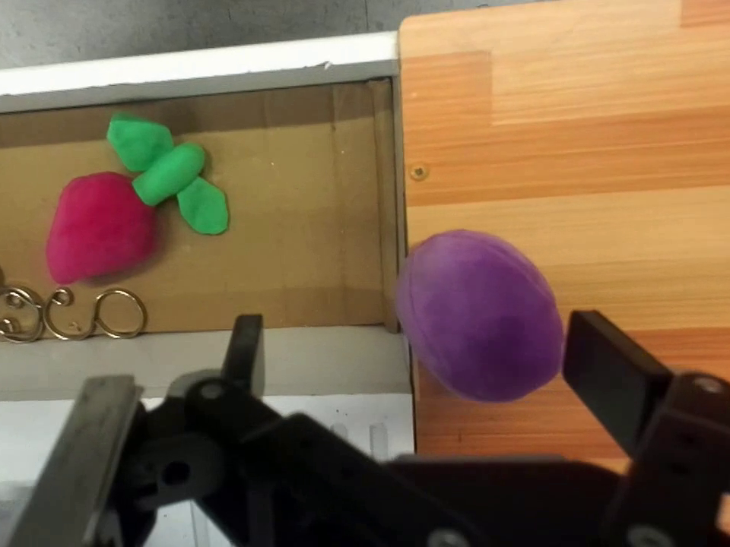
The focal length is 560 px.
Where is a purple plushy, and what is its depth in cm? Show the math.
Pixel: (477, 315)
Edge pixels: (435, 234), (524, 396)
Size in pixels = √((524 − 435)² + (396 − 234)²) = 185 px
Actual size ≈ 7.2 cm
Depth = focal length × actual size ÷ size in pixels = 560 × 7.2 ÷ 185 = 21.8 cm
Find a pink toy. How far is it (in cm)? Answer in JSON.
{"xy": [101, 229], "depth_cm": 32.5}
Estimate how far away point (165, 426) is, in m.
0.111
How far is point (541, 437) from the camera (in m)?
0.273
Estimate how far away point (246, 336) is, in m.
0.138
